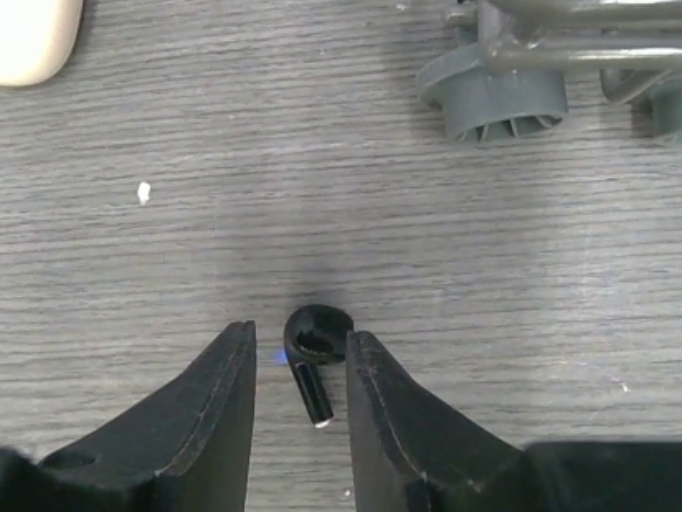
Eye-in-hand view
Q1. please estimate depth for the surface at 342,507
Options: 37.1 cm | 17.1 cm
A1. 17.1 cm

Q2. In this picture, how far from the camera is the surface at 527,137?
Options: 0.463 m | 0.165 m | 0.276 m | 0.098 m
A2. 0.165 m

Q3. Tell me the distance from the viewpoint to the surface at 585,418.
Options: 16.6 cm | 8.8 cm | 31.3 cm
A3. 16.6 cm

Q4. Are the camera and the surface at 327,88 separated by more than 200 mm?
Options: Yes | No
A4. No

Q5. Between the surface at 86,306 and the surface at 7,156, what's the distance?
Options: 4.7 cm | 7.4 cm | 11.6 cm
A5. 4.7 cm

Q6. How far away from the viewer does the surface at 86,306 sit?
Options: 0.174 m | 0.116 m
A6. 0.174 m

